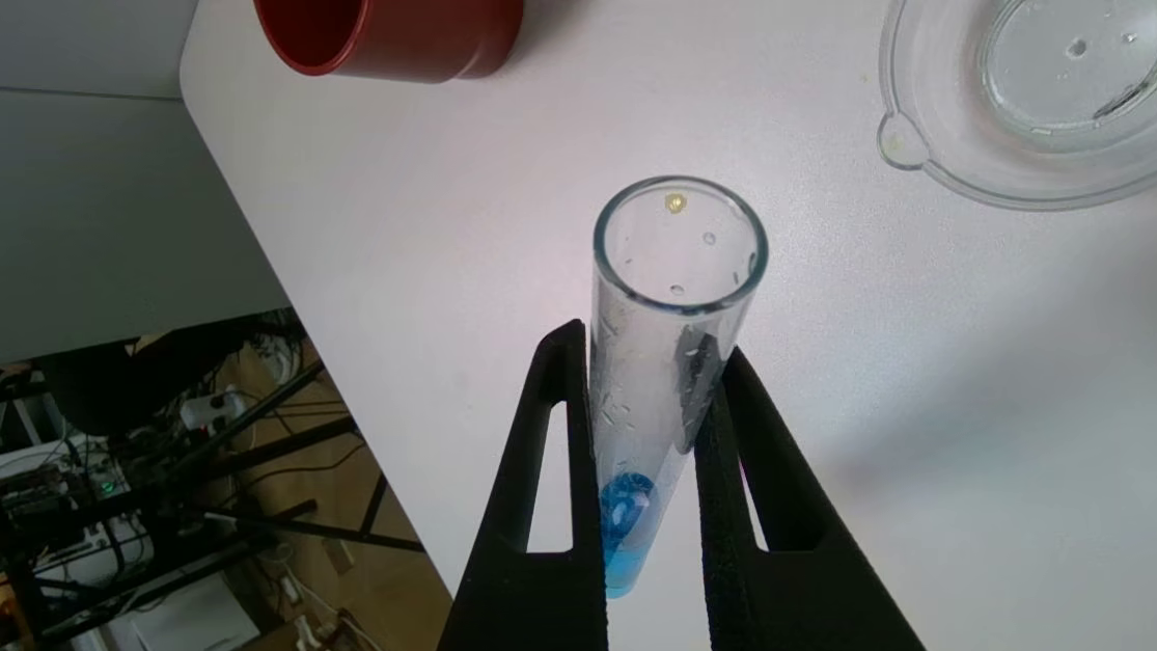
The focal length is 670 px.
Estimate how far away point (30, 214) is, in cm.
55.5
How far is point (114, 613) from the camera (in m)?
1.99
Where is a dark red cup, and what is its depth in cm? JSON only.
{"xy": [392, 36], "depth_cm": 25.6}
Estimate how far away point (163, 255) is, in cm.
71.0
